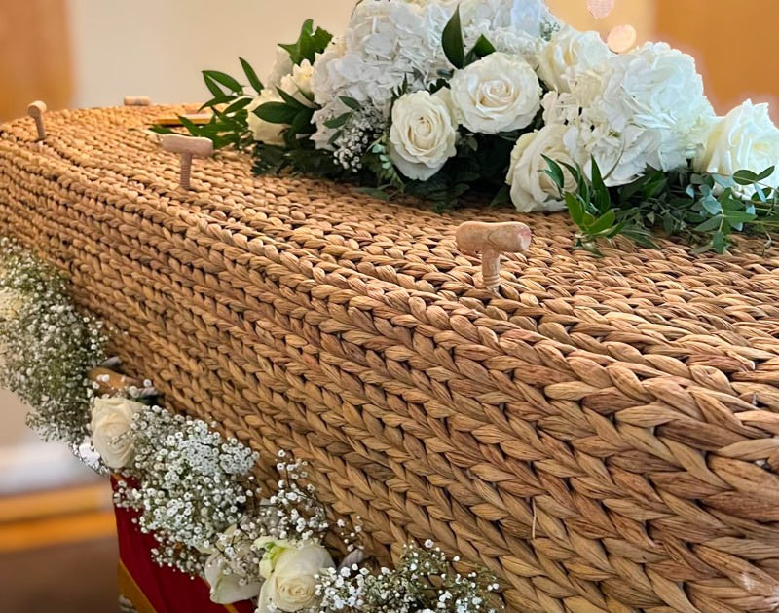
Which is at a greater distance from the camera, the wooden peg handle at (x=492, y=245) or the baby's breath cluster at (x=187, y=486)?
the baby's breath cluster
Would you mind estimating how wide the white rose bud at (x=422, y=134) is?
6.7 centimeters
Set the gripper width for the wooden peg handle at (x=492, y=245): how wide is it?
5.4 centimeters
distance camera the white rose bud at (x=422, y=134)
130.4 centimeters
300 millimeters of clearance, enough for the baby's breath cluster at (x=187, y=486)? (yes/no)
yes
